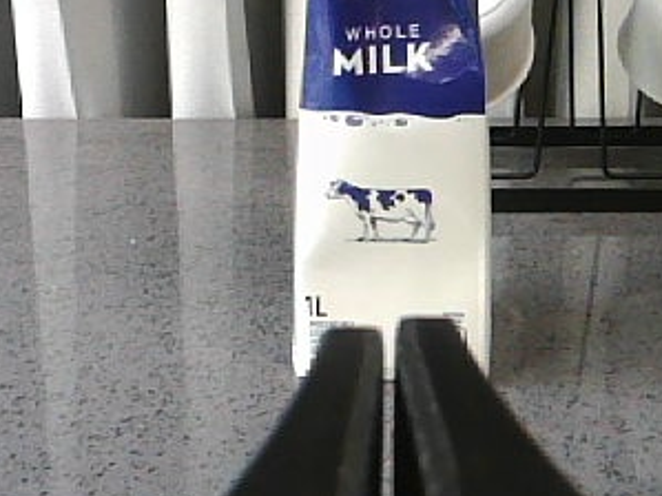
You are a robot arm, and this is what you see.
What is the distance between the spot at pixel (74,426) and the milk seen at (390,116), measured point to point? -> 16 cm
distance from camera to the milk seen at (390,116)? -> 37 cm
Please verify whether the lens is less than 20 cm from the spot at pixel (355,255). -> No
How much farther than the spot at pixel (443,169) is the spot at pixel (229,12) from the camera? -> 39 cm
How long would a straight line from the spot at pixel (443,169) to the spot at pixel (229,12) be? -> 43 cm
